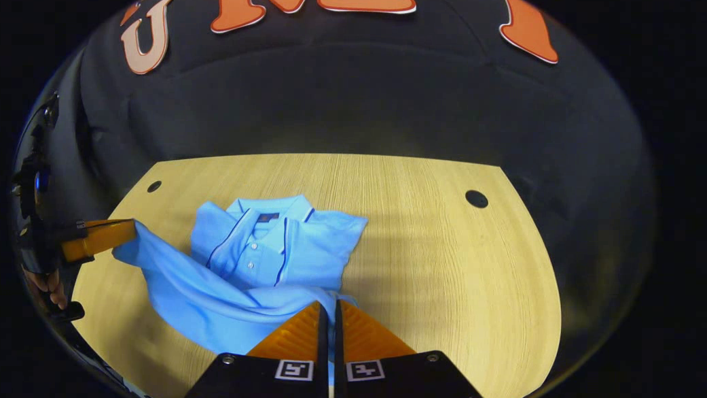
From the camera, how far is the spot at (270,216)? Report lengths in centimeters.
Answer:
34.4 centimetres
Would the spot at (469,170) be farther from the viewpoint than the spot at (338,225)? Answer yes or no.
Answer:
yes
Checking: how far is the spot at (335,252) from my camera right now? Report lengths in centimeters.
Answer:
28.9 centimetres
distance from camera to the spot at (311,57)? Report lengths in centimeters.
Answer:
29.9 centimetres
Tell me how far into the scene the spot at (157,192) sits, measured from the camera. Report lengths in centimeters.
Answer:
39.5 centimetres
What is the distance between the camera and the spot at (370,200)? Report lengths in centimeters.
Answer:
38.8 centimetres
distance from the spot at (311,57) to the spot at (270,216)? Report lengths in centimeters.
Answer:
32.5 centimetres
